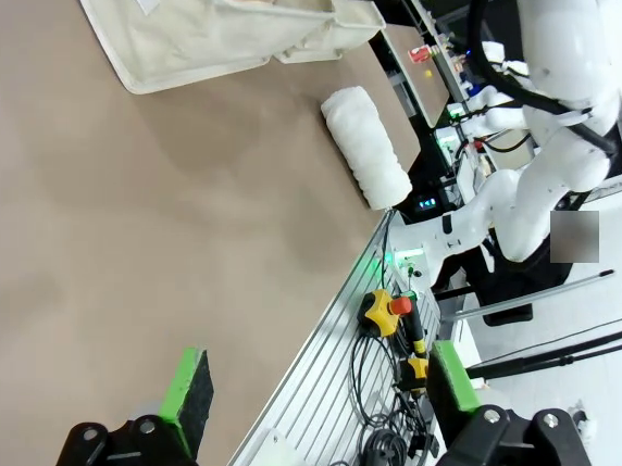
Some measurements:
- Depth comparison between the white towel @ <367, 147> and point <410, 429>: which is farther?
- point <410, 429>
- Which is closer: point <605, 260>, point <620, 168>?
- point <605, 260>
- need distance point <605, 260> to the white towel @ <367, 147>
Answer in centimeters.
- 318.8 centimeters
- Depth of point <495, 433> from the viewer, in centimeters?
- 8.6 centimeters
